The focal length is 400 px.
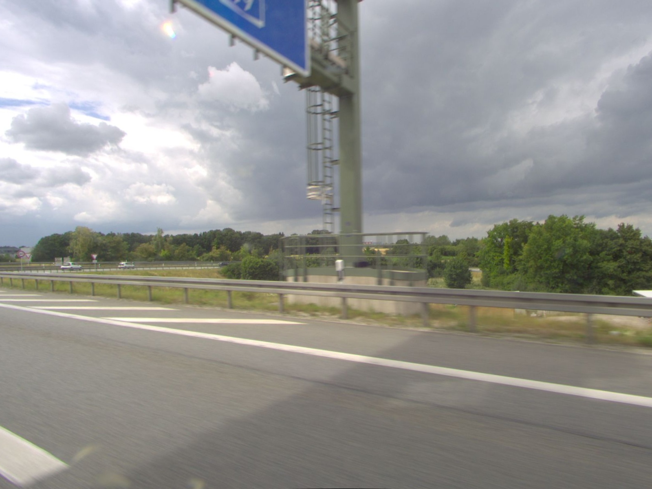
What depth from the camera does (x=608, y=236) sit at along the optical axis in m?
76.2

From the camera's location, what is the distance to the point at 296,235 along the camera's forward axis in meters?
12.3

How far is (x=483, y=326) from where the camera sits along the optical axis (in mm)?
9381

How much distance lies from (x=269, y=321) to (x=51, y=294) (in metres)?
11.2

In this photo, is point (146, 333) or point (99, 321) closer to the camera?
point (146, 333)

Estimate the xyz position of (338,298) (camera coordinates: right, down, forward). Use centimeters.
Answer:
(38, 152, 1156)

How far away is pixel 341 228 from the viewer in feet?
39.4

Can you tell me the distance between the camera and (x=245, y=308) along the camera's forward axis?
452 inches

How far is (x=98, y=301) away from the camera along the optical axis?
13.0 metres

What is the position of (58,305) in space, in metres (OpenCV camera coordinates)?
(-7.91, 1.75, 12.16)

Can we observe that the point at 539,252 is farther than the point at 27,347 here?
Yes

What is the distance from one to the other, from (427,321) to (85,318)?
26.8 feet

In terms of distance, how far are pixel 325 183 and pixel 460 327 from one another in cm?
663

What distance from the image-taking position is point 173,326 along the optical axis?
8.52 m

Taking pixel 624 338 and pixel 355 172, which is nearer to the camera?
pixel 624 338

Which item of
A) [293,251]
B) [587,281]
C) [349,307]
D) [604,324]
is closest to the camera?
[604,324]

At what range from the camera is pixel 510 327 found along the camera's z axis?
361 inches

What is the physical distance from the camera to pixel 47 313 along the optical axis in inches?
415

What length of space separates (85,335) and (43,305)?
6.14 metres

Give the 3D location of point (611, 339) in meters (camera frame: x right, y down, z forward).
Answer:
(5.28, 1.69, 7.19)

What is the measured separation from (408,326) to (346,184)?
4975 millimetres

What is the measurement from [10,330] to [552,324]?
11.9 meters

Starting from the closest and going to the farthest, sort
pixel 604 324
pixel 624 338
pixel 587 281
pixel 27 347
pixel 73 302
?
pixel 27 347
pixel 624 338
pixel 604 324
pixel 73 302
pixel 587 281
